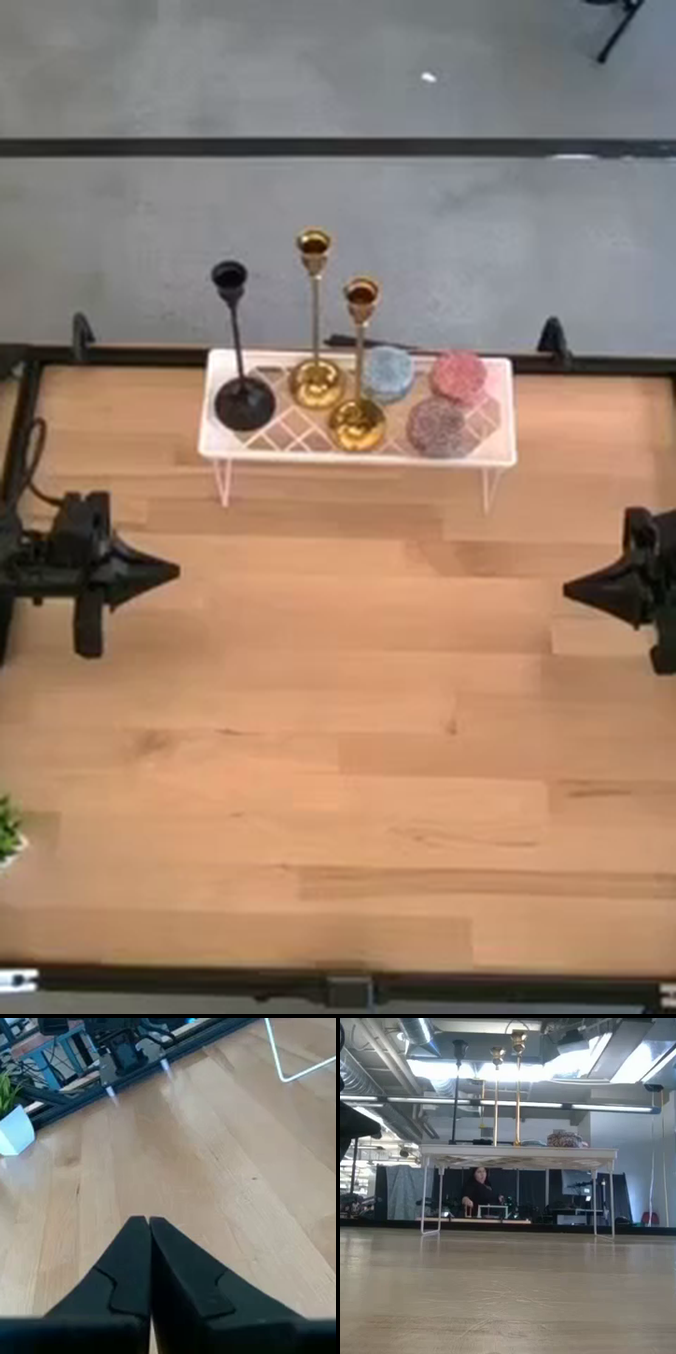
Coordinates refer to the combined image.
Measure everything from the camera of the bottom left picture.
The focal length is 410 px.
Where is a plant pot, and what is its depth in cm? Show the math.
Pixel: (11, 1132)
Edges: (0, 1120), (19, 1154)
Apparent size = sqrt((19 - 0)^2 + (1154 - 1120)^2) = 39 px
True size ≈ 6.9 cm
Depth = focal length * true size / apparent size = 410 * 6.9 / 39 = 72.5 cm
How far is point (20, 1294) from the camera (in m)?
0.394
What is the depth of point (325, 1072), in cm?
46.0
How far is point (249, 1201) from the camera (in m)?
0.349
